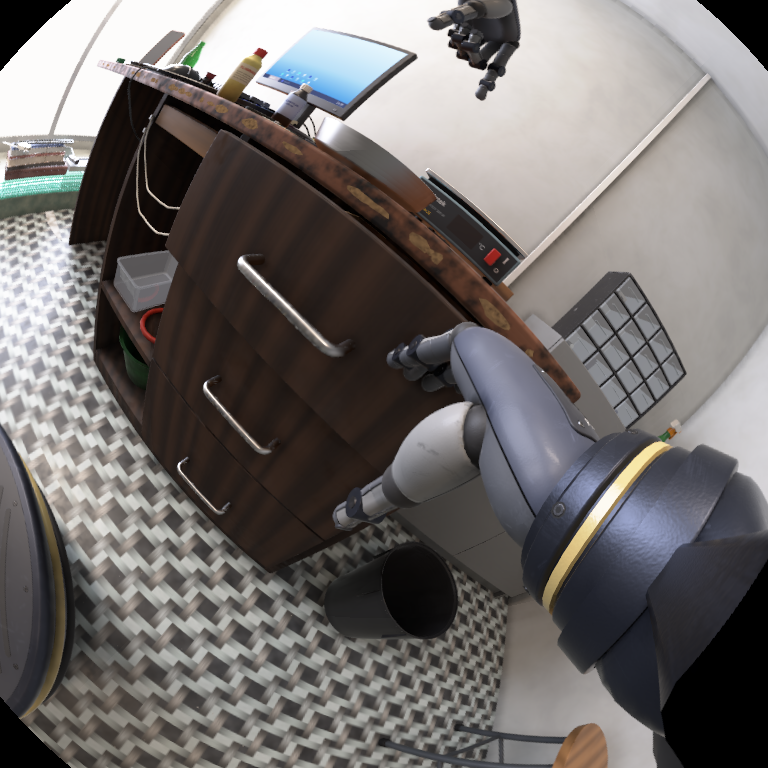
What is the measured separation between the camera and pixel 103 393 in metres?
0.55

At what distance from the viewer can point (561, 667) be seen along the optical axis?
56.0 centimetres

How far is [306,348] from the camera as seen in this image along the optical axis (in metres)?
0.27

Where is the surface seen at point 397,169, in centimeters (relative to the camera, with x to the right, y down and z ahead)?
(1.2, -18.7, 21.3)

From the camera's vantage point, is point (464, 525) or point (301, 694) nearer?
point (301, 694)

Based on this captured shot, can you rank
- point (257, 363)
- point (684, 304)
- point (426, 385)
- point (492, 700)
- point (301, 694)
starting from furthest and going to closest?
point (684, 304), point (492, 700), point (301, 694), point (257, 363), point (426, 385)

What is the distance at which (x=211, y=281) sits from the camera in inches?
10.73

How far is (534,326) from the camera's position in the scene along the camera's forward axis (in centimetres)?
84.5

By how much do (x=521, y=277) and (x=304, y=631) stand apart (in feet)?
4.14

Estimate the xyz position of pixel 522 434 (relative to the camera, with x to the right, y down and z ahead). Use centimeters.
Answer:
(3.9, 1.4, 7.8)

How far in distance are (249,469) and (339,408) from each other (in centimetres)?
24.4

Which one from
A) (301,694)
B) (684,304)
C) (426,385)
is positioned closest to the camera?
(426,385)

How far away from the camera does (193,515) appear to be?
1.865 ft

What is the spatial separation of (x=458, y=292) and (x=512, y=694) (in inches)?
52.12

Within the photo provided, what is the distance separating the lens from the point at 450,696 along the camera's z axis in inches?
21.95

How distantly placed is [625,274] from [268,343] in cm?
89.5

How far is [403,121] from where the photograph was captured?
0.83 m

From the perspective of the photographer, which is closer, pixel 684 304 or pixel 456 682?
pixel 456 682

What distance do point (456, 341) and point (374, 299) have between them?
0.12 metres

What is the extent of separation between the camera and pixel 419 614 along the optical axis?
607 mm

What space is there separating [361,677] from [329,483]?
64.8cm

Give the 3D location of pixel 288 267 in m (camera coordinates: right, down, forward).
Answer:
(-0.085, -0.103, 0.241)

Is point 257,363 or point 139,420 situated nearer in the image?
point 257,363
